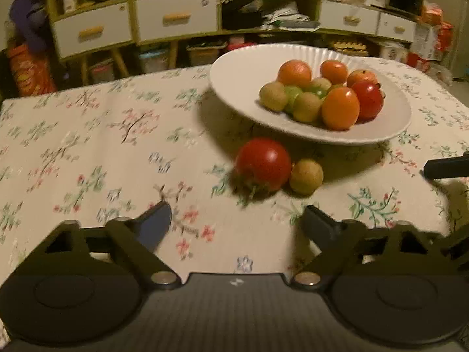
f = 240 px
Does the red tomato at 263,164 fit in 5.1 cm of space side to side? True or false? True
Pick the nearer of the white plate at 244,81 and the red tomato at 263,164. The red tomato
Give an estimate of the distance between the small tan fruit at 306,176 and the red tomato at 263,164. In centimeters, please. 3.1 cm
